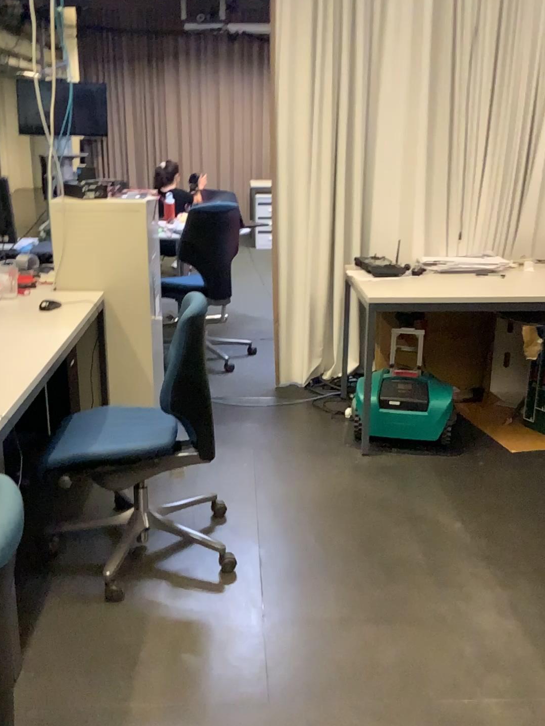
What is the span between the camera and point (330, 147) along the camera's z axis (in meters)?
4.16

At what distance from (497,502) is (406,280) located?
1167 mm

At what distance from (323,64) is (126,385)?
6.18 feet

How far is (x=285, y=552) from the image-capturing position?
2.82m

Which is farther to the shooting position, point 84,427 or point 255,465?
point 255,465

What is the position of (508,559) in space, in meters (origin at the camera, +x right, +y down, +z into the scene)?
(0.81, 0.68, 2.79)

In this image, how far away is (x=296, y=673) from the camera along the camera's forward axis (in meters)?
2.21

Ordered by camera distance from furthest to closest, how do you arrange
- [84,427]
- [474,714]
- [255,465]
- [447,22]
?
[447,22] > [255,465] > [84,427] > [474,714]

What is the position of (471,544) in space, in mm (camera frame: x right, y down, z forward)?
(705, 647, 2887)

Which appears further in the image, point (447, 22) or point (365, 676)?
point (447, 22)

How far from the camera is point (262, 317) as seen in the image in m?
4.82

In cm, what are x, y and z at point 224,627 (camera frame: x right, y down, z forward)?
(-14, 79, 240)

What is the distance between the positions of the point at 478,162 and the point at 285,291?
1208mm

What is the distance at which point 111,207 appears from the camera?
3.43 meters

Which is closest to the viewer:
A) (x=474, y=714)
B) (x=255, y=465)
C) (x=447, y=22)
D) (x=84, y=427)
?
(x=474, y=714)

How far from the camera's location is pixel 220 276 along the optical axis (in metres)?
4.71

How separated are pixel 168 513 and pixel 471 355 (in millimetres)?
2136

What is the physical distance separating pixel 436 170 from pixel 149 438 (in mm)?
2408

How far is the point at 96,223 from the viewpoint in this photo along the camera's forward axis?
3.47m

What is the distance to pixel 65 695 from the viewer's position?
2.10 meters

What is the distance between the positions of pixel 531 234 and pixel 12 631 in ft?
11.0

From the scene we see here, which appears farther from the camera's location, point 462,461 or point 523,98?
point 523,98

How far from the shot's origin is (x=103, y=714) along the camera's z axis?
2042mm
